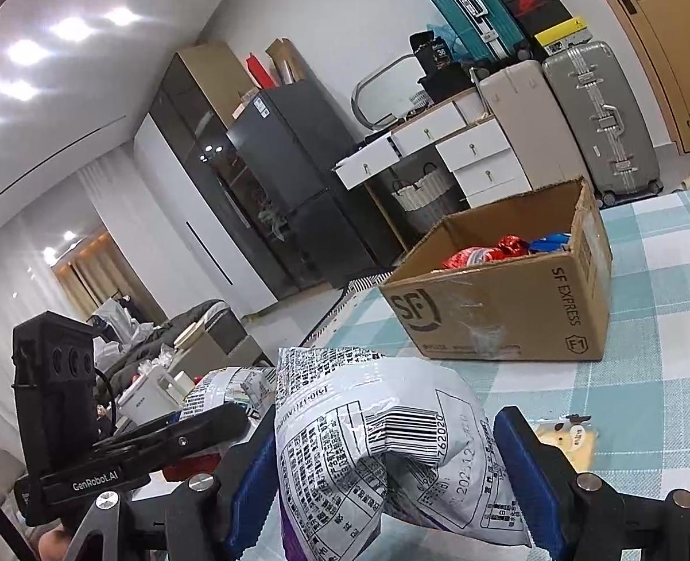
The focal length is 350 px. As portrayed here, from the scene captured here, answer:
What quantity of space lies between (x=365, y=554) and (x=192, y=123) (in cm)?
311.4

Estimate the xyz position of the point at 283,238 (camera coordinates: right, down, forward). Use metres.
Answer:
(-0.492, -0.339, 2.791)

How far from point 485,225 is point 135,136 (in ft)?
13.03

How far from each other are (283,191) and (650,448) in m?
2.45

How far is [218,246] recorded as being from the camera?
128.65 inches

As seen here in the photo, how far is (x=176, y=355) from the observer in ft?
4.47

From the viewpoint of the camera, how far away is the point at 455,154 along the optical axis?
5.384 feet

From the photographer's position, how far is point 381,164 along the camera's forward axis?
6.103 feet

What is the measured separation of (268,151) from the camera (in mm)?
2248

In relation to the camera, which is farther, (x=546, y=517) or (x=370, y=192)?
(x=370, y=192)

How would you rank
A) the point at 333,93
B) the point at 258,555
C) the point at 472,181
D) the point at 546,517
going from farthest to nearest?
the point at 333,93
the point at 472,181
the point at 258,555
the point at 546,517

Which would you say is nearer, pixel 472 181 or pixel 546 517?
pixel 546 517

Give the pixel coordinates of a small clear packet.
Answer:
(568, 437)

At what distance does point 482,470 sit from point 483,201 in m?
1.83

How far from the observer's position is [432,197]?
187.1 cm

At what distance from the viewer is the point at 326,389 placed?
96 millimetres

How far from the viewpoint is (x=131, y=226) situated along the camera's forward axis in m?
3.19

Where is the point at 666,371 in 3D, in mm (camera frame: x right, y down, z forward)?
(221, 56, 162)
